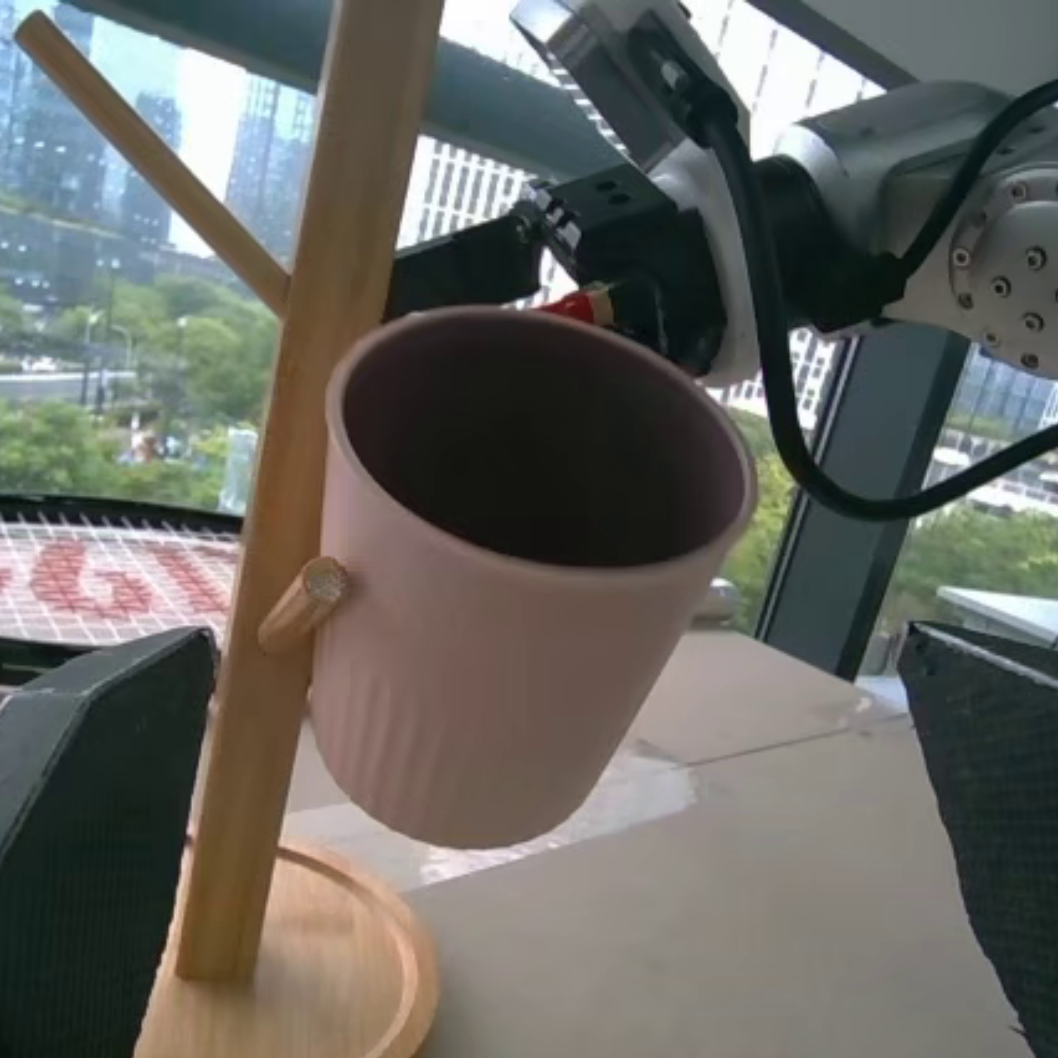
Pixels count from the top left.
The length of the mug is what?
a) 0.105 m b) 0.191 m c) 0.632 m d) 0.347 m
Answer: a) 0.105 m
Can you estimate how wide the mug actually is?
a) 0.029 m b) 0.060 m
Answer: b) 0.060 m
